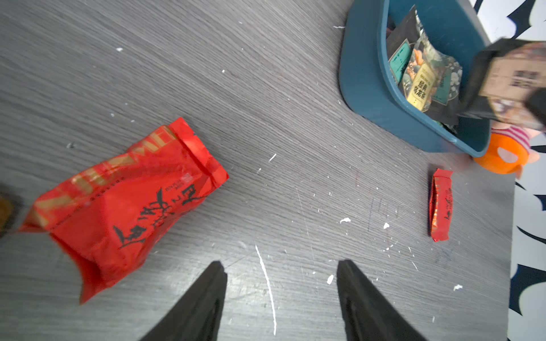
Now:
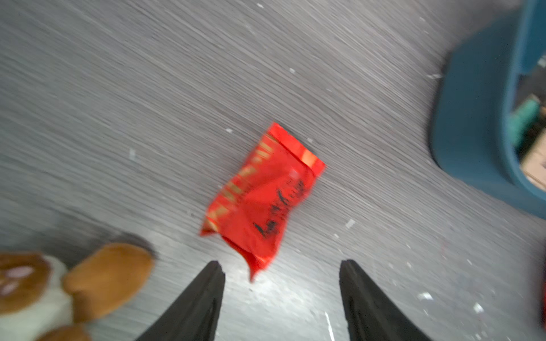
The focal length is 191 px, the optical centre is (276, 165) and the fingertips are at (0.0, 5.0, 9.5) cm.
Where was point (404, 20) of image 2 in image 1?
out of view
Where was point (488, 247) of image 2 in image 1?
[390, 176]
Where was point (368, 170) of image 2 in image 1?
[287, 107]
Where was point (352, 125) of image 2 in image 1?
[268, 61]
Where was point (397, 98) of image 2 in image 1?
[309, 42]
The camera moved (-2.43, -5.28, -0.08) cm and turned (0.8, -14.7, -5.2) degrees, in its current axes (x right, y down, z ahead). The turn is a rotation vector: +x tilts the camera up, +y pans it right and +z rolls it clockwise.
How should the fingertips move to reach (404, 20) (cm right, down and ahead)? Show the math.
Match in image 1: out of view, so can't triangulate
Depth ≈ 19.5 cm
Right of the camera ≈ 13.1 cm
Down from the camera ≈ -13.9 cm
Offset = (right, down, depth) - fingertips = (13.1, -13.9, 19.5) - (0.0, 5.0, 9.5) = (13.1, -18.9, 10.0) cm
Between the fingers? no
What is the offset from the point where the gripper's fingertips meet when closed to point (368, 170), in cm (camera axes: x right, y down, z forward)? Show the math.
Match in image 1: (287, 107)
Lens distortion: small
Without the rotation = (287, 107) rotated by (-0.8, 14.7, 5.2) degrees = (343, 111)
Shift in y = 111 - 170 = -59 px
Pixels from centre = 111 - 165 = -54 px
Depth = (focal length · move down - pixels from centre · move ahead) / shift = (191 · (-5.28) - (-54) · (-0.08)) / (-59) = (-1008.48 - 4.32) / (-59) = -1012.8 / (-59) = 17.2 cm
Right of the camera = (x - centre x) · depth / focal length = (368 - 276) · 17.2 / 191 = 8.3 cm
Down from the camera = (y - centre y) · depth / focal length = (170 - 165) · 17.2 / 191 = 0.5 cm
Offset = (right, down, depth) - fingertips = (8.3, 0.5, 17.2) - (0.0, 5.0, 9.5) = (8.3, -4.5, 7.7) cm
Between the fingers? no
